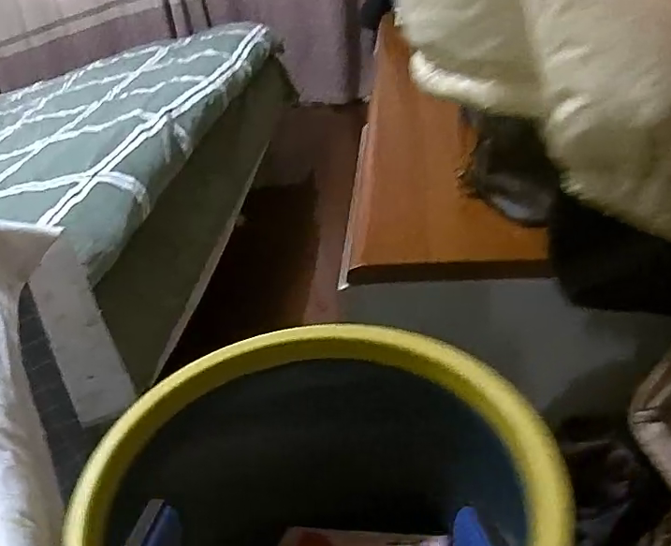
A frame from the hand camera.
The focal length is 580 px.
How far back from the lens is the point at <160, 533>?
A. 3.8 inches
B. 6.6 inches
A. 3.8 inches
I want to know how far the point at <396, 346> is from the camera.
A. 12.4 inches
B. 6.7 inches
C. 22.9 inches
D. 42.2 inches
A. 12.4 inches
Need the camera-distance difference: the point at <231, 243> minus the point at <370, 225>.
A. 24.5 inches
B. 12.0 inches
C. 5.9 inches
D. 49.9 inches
D. 49.9 inches
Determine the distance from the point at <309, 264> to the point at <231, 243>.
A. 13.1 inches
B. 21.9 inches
A. 13.1 inches
